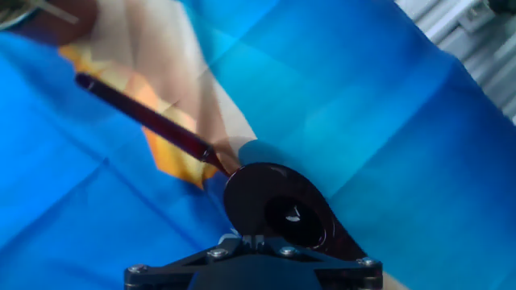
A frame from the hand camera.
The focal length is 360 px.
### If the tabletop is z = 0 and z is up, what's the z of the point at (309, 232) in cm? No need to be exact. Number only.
13

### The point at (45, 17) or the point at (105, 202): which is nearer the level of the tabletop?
point at (105, 202)

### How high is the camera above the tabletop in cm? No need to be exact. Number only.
45

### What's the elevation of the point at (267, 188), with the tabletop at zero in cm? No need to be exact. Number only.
15

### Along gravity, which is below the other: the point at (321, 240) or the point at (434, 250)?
point at (434, 250)

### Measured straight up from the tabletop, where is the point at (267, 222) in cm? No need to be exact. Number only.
14

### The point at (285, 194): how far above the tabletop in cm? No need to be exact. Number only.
14

